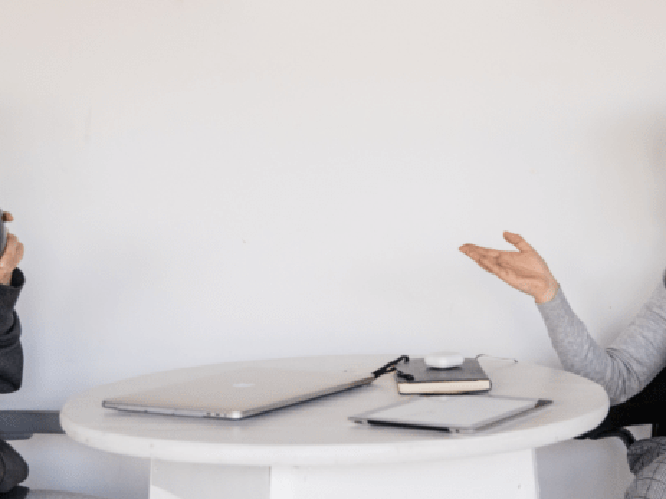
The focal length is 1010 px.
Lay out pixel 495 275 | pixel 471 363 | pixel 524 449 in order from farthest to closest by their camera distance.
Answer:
pixel 495 275 > pixel 471 363 > pixel 524 449

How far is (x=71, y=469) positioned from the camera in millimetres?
2084

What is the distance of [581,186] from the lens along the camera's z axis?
6.79 feet

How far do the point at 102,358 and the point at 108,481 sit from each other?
0.85 feet

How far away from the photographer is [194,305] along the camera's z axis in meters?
2.07

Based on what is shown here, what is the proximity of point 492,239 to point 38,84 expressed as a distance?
3.21ft

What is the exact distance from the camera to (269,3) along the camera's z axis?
2.06m

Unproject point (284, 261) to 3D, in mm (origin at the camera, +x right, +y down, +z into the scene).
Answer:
(-101, 24, 2067)

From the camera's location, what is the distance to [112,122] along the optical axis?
2057 mm

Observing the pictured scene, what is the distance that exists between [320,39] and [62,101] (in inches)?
21.2

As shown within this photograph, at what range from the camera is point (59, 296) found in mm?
2067

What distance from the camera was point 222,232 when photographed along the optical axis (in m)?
2.06

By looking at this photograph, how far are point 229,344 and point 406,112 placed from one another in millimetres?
592

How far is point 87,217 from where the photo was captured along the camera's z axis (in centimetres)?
206

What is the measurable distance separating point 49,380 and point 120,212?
381 millimetres

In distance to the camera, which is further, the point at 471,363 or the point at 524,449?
the point at 471,363

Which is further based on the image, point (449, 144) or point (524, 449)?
point (449, 144)

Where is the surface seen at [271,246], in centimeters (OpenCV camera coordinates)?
(-13, -1, 207)

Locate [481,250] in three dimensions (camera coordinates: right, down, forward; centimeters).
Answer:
(26, 0, 182)

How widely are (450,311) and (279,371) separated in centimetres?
58

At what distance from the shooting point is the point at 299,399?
135 centimetres

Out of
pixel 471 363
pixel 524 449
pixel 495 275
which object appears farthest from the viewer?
pixel 495 275
